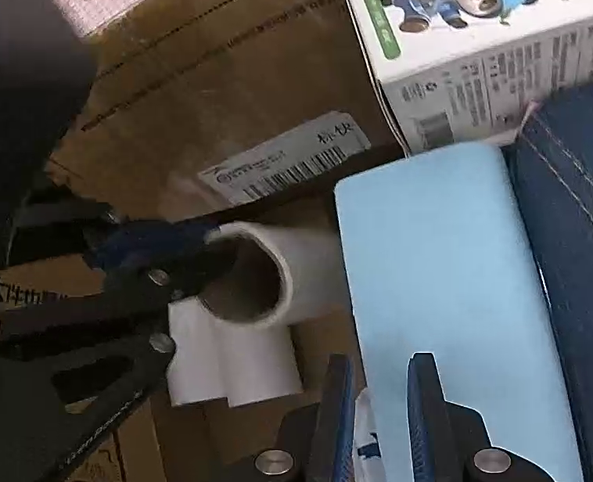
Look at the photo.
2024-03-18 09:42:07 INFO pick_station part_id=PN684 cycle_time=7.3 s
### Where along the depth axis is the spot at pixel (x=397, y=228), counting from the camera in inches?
5.4

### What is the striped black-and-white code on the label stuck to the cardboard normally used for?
Scanning to identify or track an item

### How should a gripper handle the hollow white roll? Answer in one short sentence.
Grip it gently so the hollow tube isn't crushed.

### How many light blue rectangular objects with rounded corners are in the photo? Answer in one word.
One

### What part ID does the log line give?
PN684

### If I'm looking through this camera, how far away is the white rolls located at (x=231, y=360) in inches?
9.8

